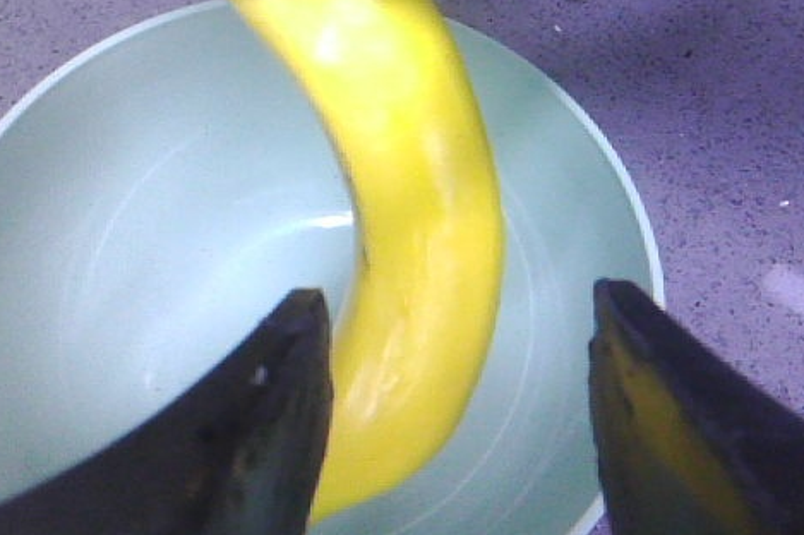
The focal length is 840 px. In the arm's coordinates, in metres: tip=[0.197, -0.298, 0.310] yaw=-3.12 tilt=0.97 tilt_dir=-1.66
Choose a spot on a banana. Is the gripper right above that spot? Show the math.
Banana: pixel (417, 232)
Spot straight below the gripper: (386, 499)
Error right in the picture ≈ -0.001 m
Error up in the picture ≈ 0.042 m
Picture right, in the arm's axes = (cos(yaw), sin(yaw)) = (cos(-3.12), sin(-3.12)) = (-1.000, -0.022)
Picture up, in the arm's axes = (-sin(yaw), cos(yaw)) = (0.022, -1.000)
Move = error right · picture right + error up · picture up = -0.001 · (-1.000, -0.022) + 0.042 · (0.022, -1.000) = (0.002, -0.042) m
Target = tip + move = (0.197, -0.298) + (0.002, -0.042) = (0.199, -0.340) m
Length of the move = √(0.002² + (-0.042)²) = 0.042 m
Lined up (within 0.02 m)? 0.042 ≥ 0.02, so no
